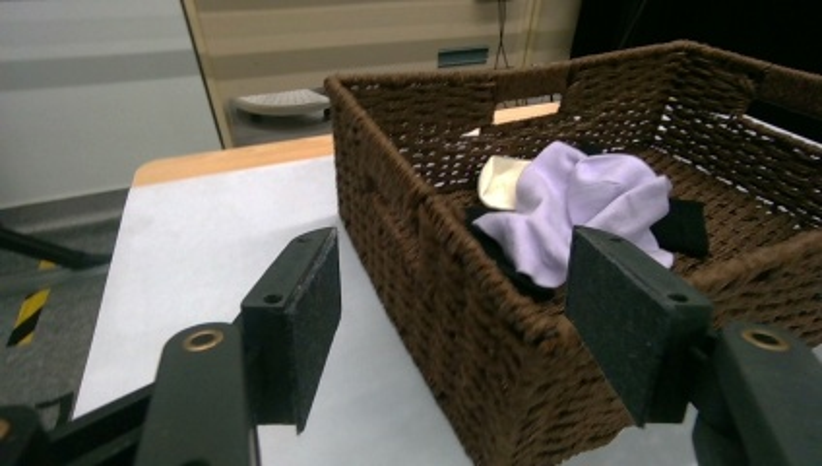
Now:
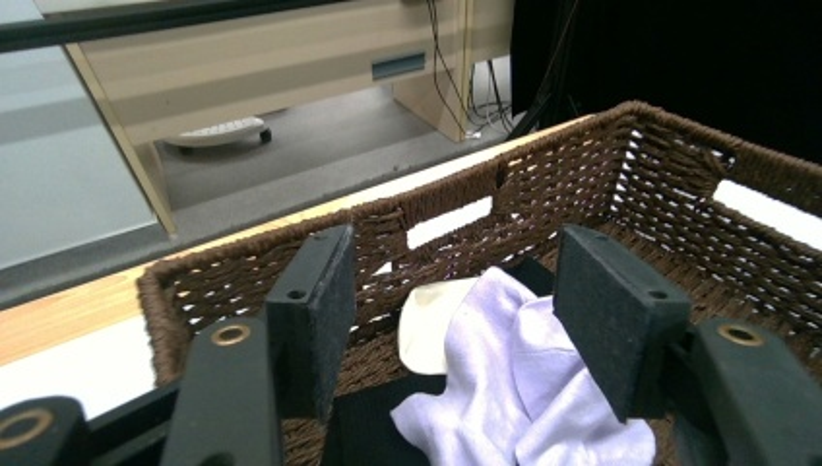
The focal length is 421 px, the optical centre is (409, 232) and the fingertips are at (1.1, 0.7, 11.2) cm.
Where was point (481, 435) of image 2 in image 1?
[545, 222]
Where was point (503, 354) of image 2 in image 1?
[560, 198]
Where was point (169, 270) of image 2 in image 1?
[341, 79]
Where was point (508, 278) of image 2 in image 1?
[570, 147]
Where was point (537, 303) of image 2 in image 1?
[590, 160]
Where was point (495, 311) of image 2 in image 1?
[557, 169]
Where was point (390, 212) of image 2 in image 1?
[487, 82]
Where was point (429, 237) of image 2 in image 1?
[508, 119]
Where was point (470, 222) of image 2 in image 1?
[541, 115]
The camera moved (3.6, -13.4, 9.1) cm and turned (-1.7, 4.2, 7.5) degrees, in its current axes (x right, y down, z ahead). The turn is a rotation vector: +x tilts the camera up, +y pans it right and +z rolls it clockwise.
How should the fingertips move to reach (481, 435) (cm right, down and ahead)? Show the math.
Same point in image 1: (545, 222)
Lens distortion: small
With the camera's turn undone = (545, 222) rotated by (1.7, -4.2, -7.5) degrees = (509, 194)
Disparity in y = 194 − 435 = -241 px
Pixels from centre = 194 − 232 = -38 px
Depth = (focal length × move down − pixels from centre × move ahead) / disparity = (421 × (-13.4) − (-38) × 9.1) / (-241) = (-5641.4 − (-345.8)) / (-241) = -5295.6 / (-241) = 22.0 cm
Right of the camera = (x − centre x) × depth / focal length = (481 − 409) × 22.0 / 421 = 3.8 cm
Down from the camera = (y − centre y) × depth / focal length = (435 − 232) × 22.0 / 421 = 10.6 cm
From the fingertips = (right, down, depth) − fingertips = (3.8, 10.6, 22.0) − (1.1, 0.7, 11.2) = (2.7, 9.9, 10.8) cm
Would the fingertips close on that exact spot? no
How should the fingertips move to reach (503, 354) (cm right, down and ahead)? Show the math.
Same point in image 1: (560, 198)
Lens distortion: small
With the camera's turn undone = (560, 198) rotated by (1.7, -4.2, -7.5) degrees = (520, 169)
Disparity in y = 169 − 354 = -185 px
Pixels from centre = 169 − 232 = -63 px
Depth = (focal length × move down − pixels from centre × move ahead) / disparity = (421 × (-13.4) − (-63) × 9.1) / (-185) = (-5641.4 − (-573.3)) / (-185) = -5068.1 / (-185) = 27.4 cm
Right of the camera = (x − centre x) × depth / focal length = (503 − 409) × 27.4 / 421 = 6.1 cm
Down from the camera = (y − centre y) × depth / focal length = (354 − 232) × 27.4 / 421 = 7.9 cm
From the fingertips = (right, down, depth) − fingertips = (6.1, 7.9, 27.4) − (1.1, 0.7, 11.2) = (5.0, 7.2, 16.2) cm
Would the fingertips close on that exact spot? no
